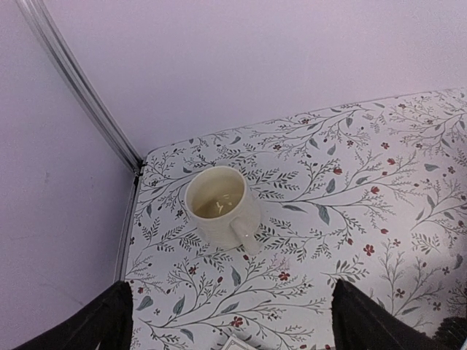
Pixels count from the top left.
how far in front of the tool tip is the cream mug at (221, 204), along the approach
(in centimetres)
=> That'd be 27.7 cm.
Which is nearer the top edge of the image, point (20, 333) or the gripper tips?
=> The gripper tips are nearer the top of the image than point (20, 333).
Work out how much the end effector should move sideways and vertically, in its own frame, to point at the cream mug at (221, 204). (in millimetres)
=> It's 17 mm left and 133 mm down.
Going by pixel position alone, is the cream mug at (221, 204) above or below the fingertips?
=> In the picture, the cream mug at (221, 204) is above the fingertips.
